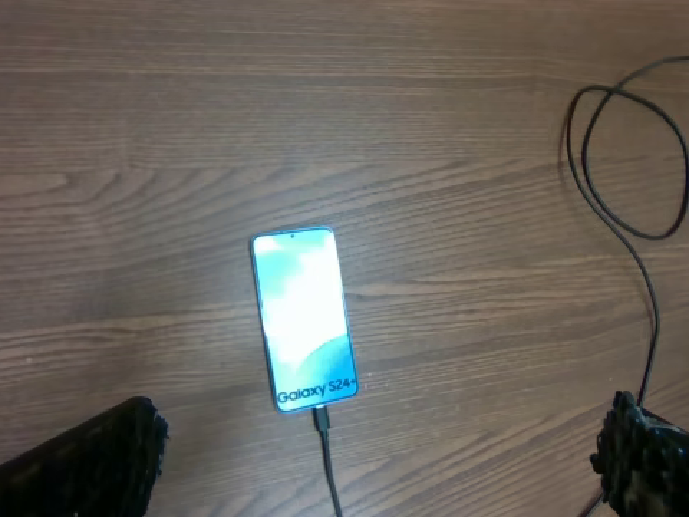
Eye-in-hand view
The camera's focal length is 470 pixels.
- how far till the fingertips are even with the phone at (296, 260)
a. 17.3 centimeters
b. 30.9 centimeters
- b. 30.9 centimeters
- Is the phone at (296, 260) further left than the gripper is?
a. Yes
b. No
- a. Yes
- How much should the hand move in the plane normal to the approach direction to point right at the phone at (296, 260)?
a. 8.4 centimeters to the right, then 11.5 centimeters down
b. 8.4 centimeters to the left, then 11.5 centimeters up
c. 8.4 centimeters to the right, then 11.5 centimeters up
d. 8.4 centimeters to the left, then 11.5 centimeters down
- d. 8.4 centimeters to the left, then 11.5 centimeters down
